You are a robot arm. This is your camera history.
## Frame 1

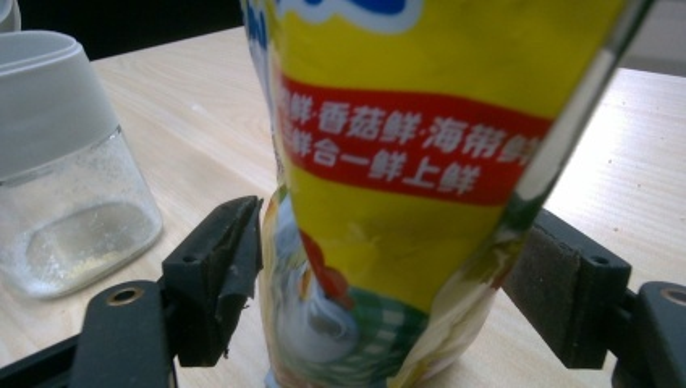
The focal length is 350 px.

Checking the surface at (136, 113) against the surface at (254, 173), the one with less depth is the surface at (254, 173).
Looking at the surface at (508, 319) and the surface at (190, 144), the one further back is the surface at (190, 144).
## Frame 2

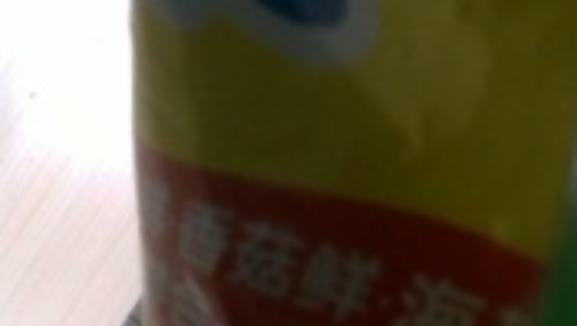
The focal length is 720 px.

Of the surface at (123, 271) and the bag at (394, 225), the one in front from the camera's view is the bag at (394, 225).
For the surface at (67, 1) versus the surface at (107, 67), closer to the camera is the surface at (67, 1).
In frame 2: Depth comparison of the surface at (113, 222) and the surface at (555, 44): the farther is the surface at (113, 222).
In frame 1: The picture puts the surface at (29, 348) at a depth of 15 cm.
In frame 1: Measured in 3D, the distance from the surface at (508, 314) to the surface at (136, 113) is 37 cm.
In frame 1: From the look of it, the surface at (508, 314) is 16 cm from the camera.
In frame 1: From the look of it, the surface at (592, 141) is 27 cm from the camera.
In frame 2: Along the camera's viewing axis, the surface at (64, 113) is 30 cm out.
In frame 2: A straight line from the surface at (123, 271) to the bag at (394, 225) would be 39 cm long.
